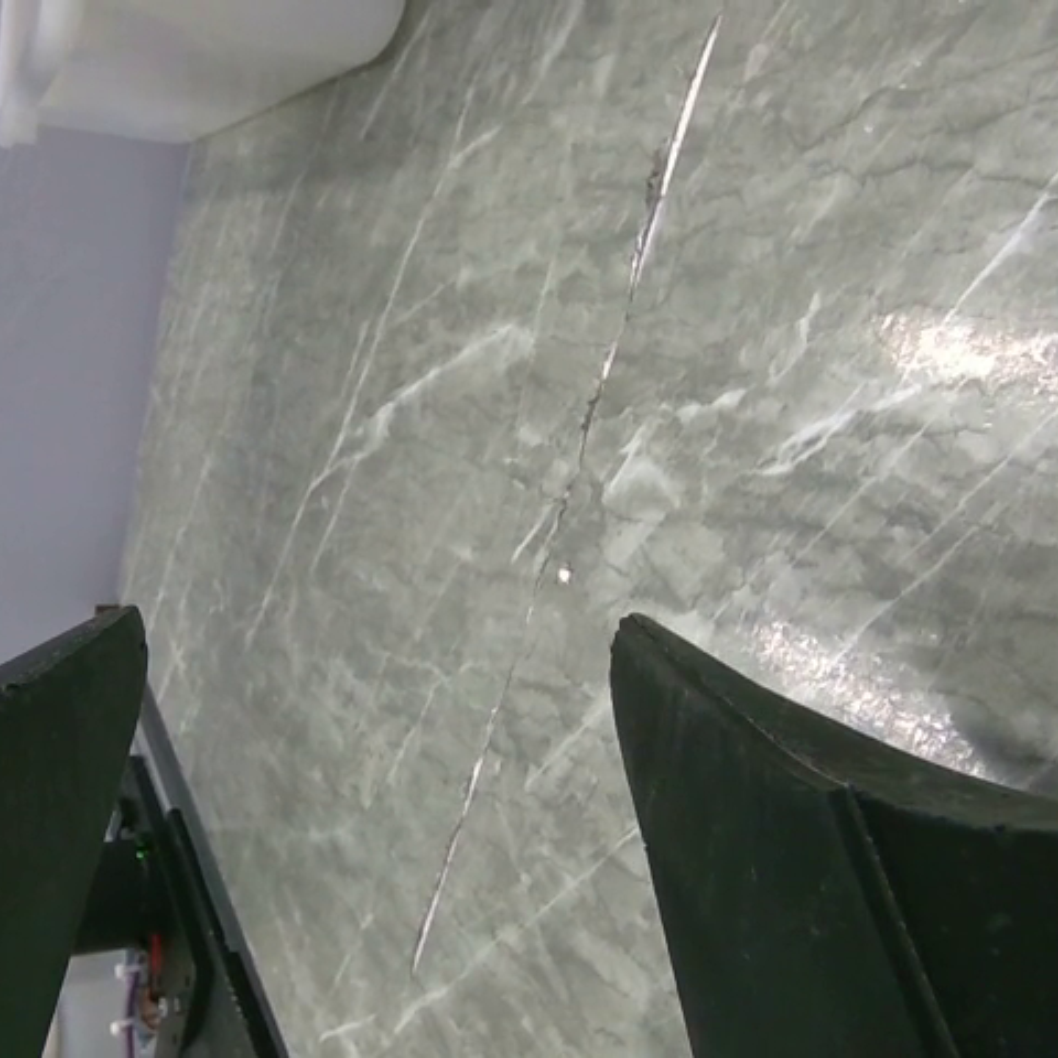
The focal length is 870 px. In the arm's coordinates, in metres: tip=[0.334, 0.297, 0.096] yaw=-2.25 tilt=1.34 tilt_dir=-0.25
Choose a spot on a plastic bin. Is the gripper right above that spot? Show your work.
Plastic bin: pixel (173, 71)
Spot straight below the gripper: (714, 649)
Gap right in the picture: about -0.204 m
Gap up in the picture: about 0.262 m
Picture right, in the arm's axes = (cos(yaw), sin(yaw)) = (cos(-2.25), sin(-2.25)) = (-0.628, -0.778)
Picture up, in the arm's axes = (-sin(yaw), cos(yaw)) = (0.778, -0.628)
Move = gap right * picture right + gap up * picture up = -0.204 * (-0.628, -0.778) + 0.262 * (0.778, -0.628) = (0.332, -0.006) m
Goal = tip + move = (0.334, 0.297) + (0.332, -0.006) = (0.666, 0.291) m
Length of the move = sqrt(0.332^2 + (-0.006)^2) = 0.332 m
Lined up (within 0.02 m)? 0.332 >= 0.02, so no
